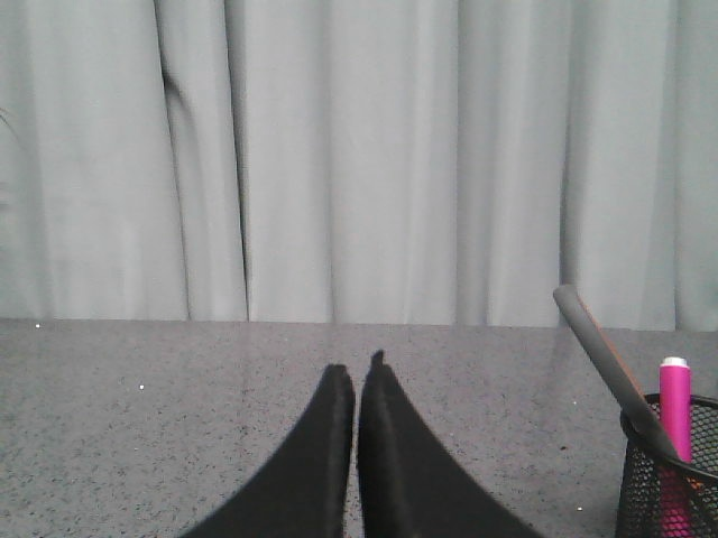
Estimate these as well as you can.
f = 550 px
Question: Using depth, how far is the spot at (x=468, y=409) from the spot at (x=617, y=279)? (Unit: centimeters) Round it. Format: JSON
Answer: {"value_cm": 33}

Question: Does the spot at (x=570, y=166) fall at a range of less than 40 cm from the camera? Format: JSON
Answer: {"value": false}

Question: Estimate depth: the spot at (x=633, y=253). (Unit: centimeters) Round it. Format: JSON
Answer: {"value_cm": 70}

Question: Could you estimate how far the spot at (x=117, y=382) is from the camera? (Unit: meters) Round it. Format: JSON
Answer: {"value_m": 0.52}

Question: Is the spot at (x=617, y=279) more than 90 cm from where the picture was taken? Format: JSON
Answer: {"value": false}

